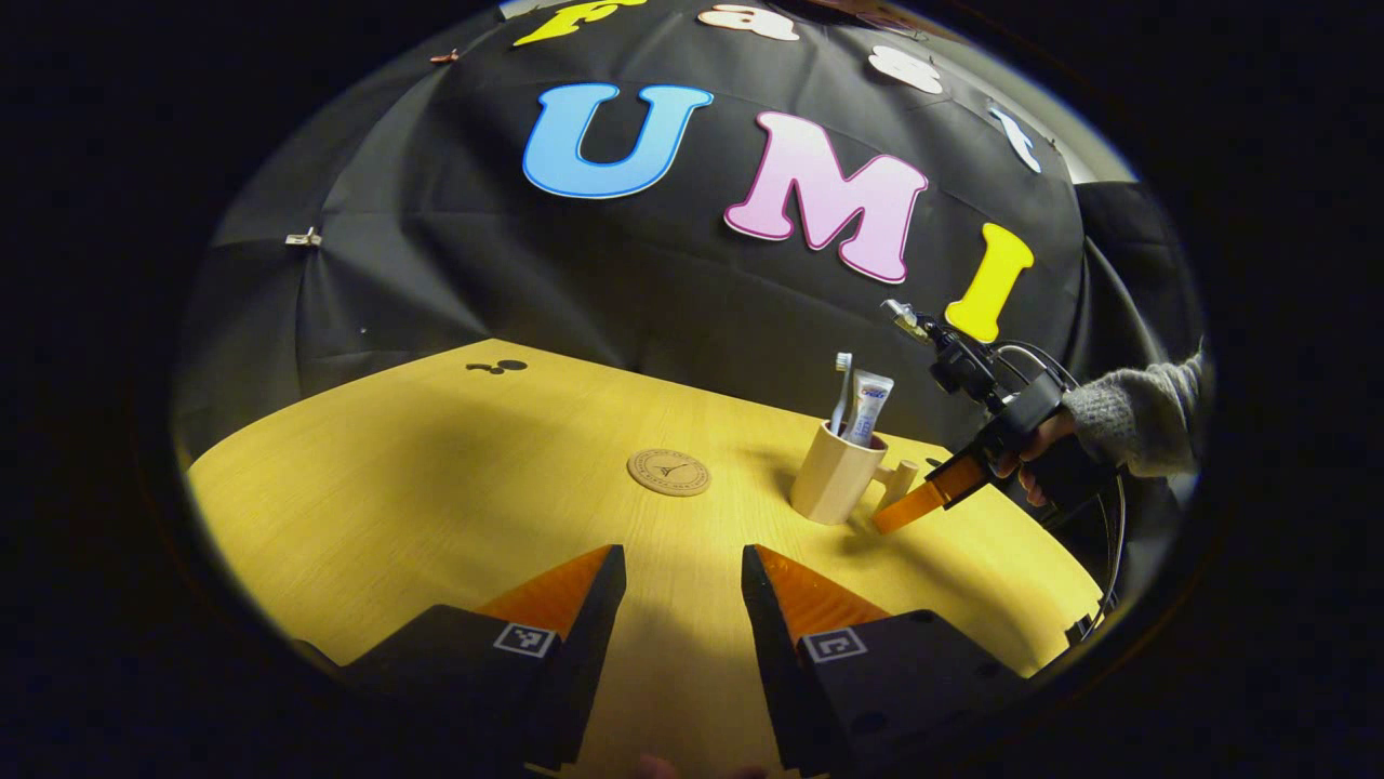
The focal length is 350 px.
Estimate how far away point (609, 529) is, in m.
0.252
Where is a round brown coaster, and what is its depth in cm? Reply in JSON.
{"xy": [670, 472], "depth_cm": 36.2}
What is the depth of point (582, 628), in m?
0.077
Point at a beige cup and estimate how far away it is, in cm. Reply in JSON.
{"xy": [838, 469], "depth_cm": 30.6}
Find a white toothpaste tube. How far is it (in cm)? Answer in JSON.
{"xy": [872, 385], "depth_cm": 32.9}
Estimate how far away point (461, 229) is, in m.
0.497
